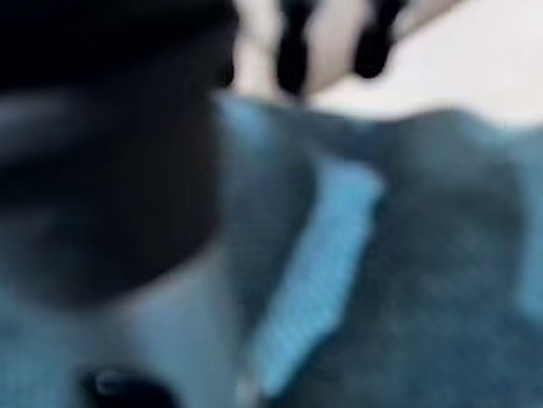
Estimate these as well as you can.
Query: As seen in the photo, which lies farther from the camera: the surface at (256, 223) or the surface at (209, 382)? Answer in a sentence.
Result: Seen from the camera, of the surface at (256, 223) and the surface at (209, 382) the further one is the surface at (256, 223).
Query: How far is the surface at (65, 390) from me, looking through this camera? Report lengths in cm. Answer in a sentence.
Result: From the viewpoint of this photo, the surface at (65, 390) is 8.3 centimeters away.
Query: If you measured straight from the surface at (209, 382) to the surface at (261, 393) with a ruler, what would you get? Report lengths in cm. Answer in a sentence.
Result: The segment joining the surface at (209, 382) and the surface at (261, 393) has a length of 2.0 centimeters.
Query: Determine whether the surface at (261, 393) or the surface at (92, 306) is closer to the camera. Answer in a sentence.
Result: Of the surface at (261, 393) and the surface at (92, 306), the lower depth value goes to the surface at (92, 306).
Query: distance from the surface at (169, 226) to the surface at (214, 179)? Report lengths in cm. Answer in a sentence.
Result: The distance from the surface at (169, 226) to the surface at (214, 179) is 0.8 centimeters.
